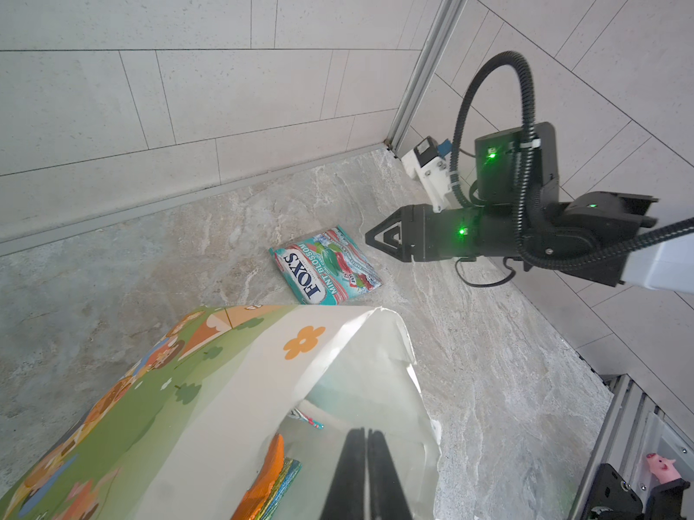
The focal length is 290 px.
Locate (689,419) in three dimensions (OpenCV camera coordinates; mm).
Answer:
(663, 286, 512)

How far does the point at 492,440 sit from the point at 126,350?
0.516 meters

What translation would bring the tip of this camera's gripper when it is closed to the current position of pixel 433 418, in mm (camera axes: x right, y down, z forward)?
(123, 161, 315)

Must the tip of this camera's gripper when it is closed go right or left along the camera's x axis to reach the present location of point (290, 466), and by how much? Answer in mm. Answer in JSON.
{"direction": "left", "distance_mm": 54}

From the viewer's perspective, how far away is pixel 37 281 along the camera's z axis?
1.239ft

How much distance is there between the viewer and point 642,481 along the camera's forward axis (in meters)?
0.439

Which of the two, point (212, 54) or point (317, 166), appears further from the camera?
point (317, 166)

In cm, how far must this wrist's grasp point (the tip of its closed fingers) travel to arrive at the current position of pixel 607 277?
27.1

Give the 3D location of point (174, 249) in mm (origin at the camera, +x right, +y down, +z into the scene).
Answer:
(-256, -13, 449)

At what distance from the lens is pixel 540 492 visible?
15.53 inches

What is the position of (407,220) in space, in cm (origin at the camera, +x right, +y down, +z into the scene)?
(7.6, -4.5, 36.2)

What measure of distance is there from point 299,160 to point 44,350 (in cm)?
49.4

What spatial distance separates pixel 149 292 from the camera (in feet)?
1.330

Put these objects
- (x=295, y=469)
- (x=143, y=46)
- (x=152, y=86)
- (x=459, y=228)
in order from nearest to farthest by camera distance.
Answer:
(x=295, y=469) → (x=459, y=228) → (x=143, y=46) → (x=152, y=86)

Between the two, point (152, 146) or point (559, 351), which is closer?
point (152, 146)

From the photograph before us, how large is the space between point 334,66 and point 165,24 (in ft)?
0.884

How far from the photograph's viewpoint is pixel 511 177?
27.7 cm

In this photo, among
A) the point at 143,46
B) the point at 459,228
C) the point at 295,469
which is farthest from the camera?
the point at 143,46

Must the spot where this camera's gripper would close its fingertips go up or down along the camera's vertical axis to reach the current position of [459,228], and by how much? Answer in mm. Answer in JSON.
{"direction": "up", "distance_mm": 90}

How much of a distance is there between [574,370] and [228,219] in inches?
27.50

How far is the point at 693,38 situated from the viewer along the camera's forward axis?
0.395m

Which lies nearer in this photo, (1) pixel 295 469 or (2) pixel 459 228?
(1) pixel 295 469

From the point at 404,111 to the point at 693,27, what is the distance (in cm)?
48.2

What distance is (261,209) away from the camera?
536 millimetres

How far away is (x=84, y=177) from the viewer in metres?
0.421

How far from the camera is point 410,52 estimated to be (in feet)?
2.083

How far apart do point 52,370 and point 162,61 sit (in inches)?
14.29
